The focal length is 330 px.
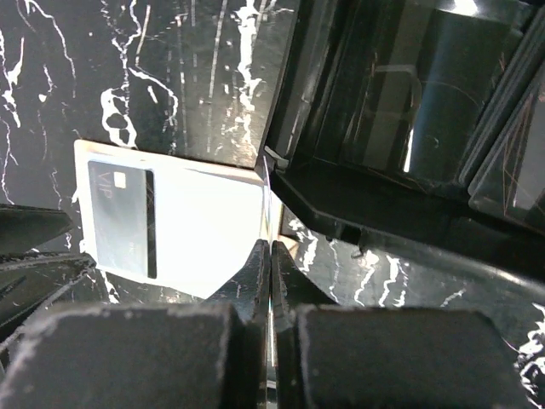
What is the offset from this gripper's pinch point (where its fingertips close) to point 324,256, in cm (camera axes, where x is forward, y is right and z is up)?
(7.3, 3.4, -1.2)

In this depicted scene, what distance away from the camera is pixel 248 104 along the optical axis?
0.20 metres

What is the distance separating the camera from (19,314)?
17.4cm

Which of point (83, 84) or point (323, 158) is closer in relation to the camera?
point (323, 158)

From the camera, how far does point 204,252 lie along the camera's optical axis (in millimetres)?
241

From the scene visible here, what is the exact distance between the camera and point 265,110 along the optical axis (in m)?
0.20

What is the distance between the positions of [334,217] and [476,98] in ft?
0.35

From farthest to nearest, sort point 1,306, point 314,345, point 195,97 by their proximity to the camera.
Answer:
1. point 195,97
2. point 1,306
3. point 314,345

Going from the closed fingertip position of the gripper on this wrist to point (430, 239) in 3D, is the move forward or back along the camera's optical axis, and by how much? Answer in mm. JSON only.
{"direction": "back", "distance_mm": 34}

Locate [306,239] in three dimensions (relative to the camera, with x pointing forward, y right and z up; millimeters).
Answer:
(221, 21, -20)

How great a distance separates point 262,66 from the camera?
7.56 inches

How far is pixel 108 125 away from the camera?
0.23 metres

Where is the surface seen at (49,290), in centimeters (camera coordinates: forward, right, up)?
(18.1, -12.4, -4.6)

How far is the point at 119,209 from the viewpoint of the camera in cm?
24.1

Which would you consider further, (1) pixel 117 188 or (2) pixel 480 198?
(1) pixel 117 188

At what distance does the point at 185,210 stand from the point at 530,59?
20.8 cm

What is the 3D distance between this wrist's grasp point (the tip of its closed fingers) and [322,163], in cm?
6.4

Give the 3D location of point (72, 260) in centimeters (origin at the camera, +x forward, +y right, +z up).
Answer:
(18.2, -11.2, -2.9)

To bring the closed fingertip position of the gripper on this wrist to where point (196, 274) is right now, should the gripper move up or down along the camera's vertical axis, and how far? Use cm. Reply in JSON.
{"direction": "down", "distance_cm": 3.1}

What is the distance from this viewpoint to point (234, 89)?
201 millimetres

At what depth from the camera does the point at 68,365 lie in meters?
0.03

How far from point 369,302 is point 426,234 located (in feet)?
0.39

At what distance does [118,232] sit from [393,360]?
25.2 centimetres

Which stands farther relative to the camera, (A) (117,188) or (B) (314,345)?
(A) (117,188)

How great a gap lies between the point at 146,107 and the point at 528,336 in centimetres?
28.4

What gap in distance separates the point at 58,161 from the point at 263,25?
0.609 feet

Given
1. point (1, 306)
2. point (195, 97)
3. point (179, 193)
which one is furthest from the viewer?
point (179, 193)
